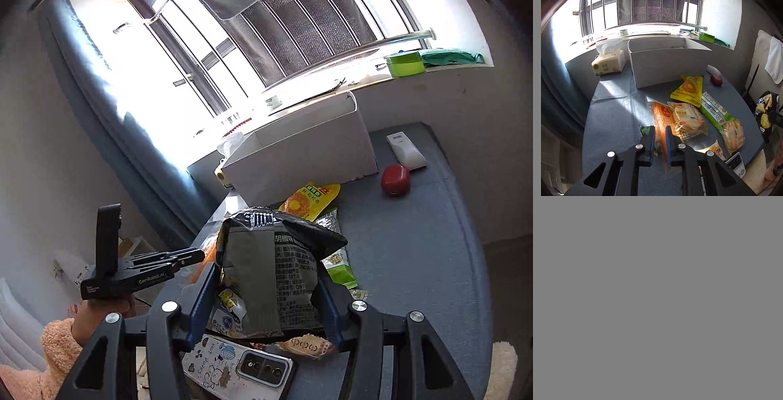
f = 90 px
- What's the z-distance of the green packet at pixel (715, 110) from the camera? Give it in metres. Leave out the unit.
= 0.219
- How far would I have to move to get from the yellow pouch at pixel (688, 92) to the open white box at pixel (669, 66) in a straight line? Give it in metres. Leave out the unit.
= 0.097
- Is distance camera to the long orange snack packet at pixel (662, 114) smaller than 0.3 meters? Answer yes or no.
= Yes.
